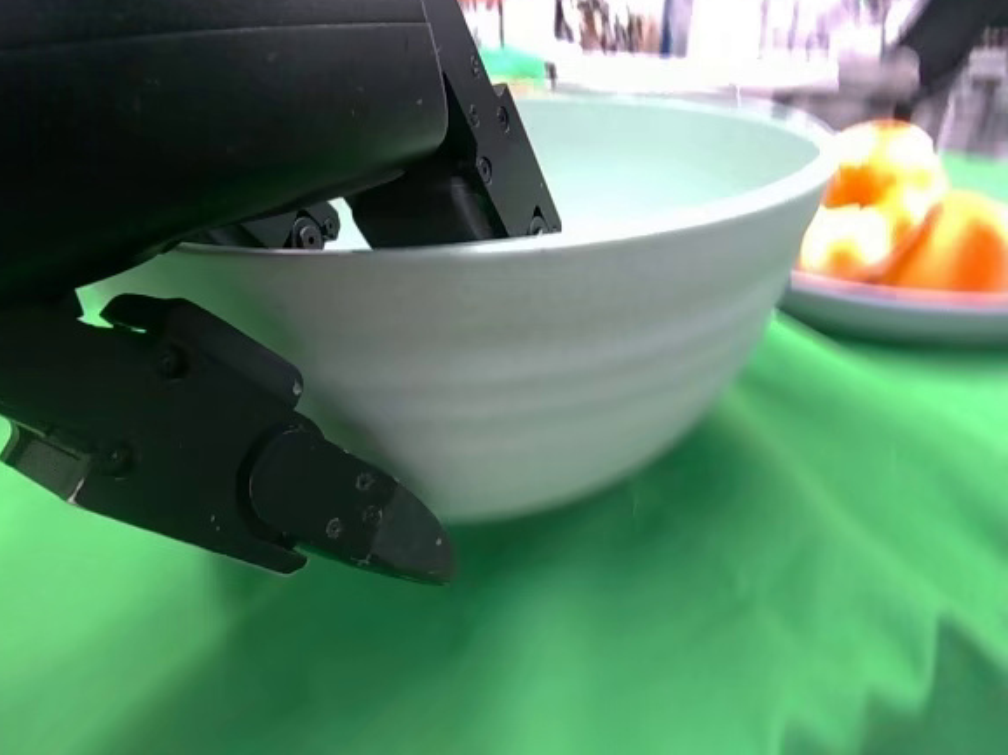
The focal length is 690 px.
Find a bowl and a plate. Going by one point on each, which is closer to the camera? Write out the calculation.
Bowl: pixel (590, 374), depth ≈ 12.6 cm
Plate: pixel (905, 311), depth ≈ 28.0 cm
Compare the depths: 12.6 < 28.0
Closer to the camera: bowl
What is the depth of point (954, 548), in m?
0.176
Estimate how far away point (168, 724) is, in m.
0.133
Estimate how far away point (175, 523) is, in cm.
9.5
